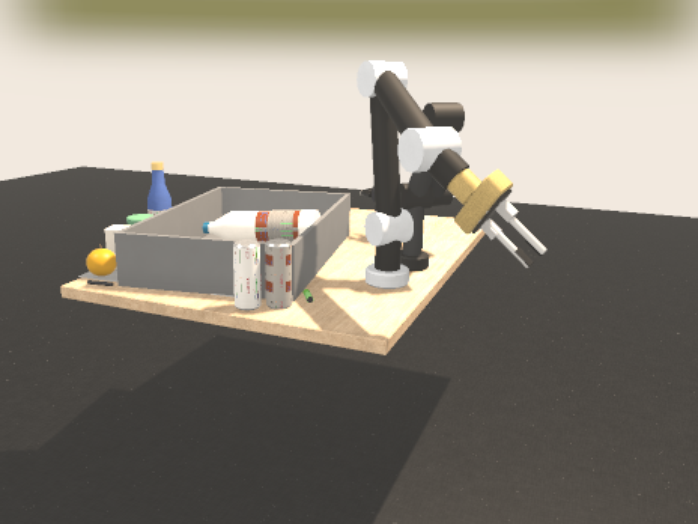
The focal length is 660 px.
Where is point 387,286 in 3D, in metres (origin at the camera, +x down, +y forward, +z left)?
(0.054, 1.454, -0.084)

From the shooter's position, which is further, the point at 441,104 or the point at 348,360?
the point at 348,360

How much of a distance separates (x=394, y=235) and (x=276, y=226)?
38.0 cm

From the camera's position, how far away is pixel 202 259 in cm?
138.2

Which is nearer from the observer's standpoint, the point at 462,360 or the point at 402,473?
the point at 402,473

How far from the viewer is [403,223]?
1.44 m

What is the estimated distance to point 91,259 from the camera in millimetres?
1467

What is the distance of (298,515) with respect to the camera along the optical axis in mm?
1672

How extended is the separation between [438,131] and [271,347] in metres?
1.71

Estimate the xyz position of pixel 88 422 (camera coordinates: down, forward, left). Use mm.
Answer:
(507, 2076, 826)

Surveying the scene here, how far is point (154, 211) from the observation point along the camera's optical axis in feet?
5.40

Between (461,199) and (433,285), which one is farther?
(433,285)

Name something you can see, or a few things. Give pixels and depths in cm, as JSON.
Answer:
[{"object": "can", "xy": [247, 274], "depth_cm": 128.7}, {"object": "bottle", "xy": [262, 225], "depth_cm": 169.2}]

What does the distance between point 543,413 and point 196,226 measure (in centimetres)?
128.3

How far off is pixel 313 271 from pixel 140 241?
38.8cm

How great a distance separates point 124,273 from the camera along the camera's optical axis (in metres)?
1.43

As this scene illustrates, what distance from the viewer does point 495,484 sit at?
5.987 ft

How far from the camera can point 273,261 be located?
1.29 meters
